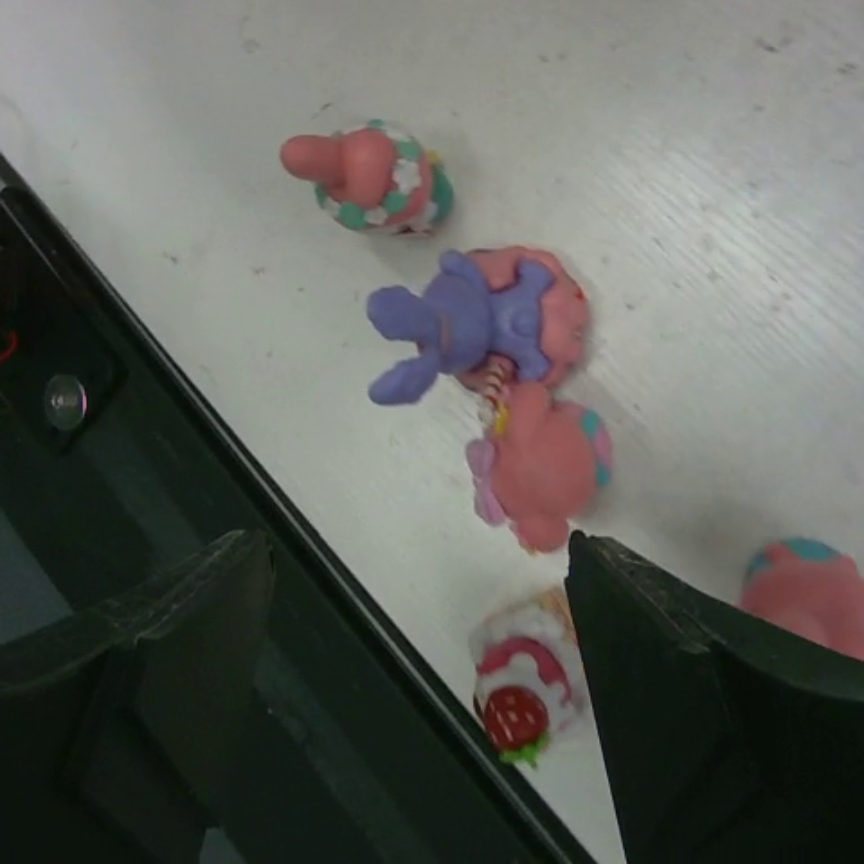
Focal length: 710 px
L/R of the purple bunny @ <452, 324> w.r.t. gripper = right
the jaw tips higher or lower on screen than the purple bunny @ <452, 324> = lower
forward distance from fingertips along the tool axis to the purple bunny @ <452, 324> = 9.9 centimeters
